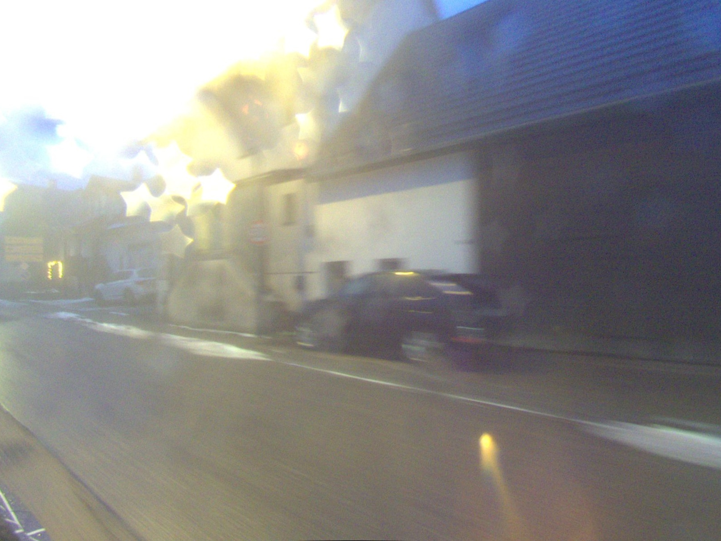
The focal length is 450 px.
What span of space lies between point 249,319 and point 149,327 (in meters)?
2.96

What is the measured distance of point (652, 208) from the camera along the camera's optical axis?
685 centimetres

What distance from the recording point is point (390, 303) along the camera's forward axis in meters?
7.09

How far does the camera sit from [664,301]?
6.76 meters

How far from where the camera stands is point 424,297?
662 centimetres

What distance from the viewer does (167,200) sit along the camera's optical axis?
53.8ft

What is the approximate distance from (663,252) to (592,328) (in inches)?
59.7

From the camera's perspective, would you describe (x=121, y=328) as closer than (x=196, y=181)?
Yes

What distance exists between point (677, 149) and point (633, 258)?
1645 millimetres

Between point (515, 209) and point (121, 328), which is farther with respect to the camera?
point (121, 328)

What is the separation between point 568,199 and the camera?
7.61 metres

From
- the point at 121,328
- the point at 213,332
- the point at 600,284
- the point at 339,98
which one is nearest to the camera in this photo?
the point at 339,98

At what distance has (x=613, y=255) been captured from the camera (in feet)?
23.6

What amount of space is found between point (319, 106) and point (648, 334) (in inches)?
286

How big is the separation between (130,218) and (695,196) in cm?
2638

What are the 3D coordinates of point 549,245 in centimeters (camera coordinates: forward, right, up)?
(782, 327, 41)

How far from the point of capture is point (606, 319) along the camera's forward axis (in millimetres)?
7257

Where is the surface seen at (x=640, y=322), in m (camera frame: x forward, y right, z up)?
(6.96, 4.30, -0.77)

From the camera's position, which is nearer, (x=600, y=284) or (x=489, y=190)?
(x=600, y=284)

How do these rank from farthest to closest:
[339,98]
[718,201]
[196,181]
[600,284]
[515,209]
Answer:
[196,181] → [515,209] → [600,284] → [718,201] → [339,98]

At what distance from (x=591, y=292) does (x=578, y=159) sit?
7.02 feet

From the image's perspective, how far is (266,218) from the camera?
10527 millimetres

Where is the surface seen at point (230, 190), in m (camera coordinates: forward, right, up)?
(11.60, -3.38, 2.02)
